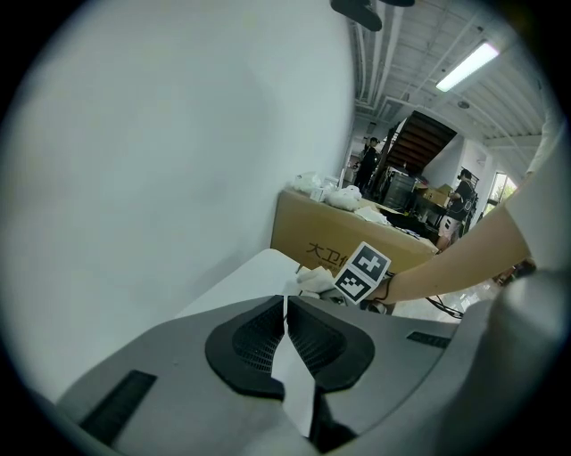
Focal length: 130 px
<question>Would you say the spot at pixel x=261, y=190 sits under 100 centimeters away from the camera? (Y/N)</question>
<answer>Y</answer>
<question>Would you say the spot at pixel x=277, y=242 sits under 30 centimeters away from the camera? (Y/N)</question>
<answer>N</answer>
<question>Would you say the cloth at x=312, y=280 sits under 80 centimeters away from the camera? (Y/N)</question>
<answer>Y</answer>
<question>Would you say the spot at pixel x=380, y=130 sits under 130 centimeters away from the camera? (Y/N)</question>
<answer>N</answer>
